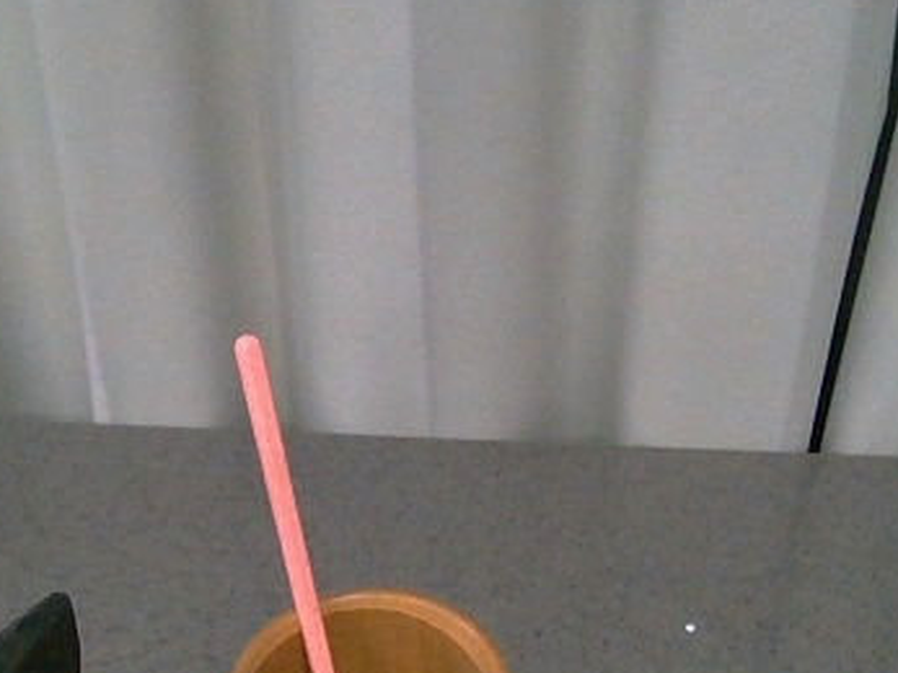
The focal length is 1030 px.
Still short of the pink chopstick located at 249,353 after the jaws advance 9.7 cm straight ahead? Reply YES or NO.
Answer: YES
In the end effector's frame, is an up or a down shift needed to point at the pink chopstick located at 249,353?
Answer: Shift down.
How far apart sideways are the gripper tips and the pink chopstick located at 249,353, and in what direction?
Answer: Estimate: 5.3 cm to the left.
